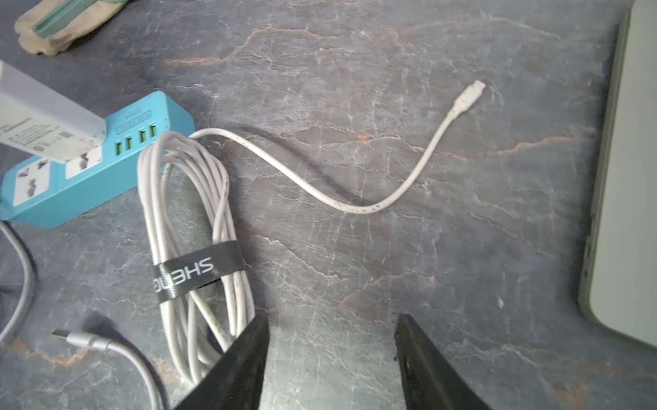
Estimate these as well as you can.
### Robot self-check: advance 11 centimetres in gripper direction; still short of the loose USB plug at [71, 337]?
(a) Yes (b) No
b

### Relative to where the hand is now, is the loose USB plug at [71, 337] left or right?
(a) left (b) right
a

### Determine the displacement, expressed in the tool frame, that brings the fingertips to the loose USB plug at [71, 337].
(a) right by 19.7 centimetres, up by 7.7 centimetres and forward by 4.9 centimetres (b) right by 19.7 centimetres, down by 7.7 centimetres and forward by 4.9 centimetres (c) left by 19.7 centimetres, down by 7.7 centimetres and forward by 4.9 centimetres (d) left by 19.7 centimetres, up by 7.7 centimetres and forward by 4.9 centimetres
c

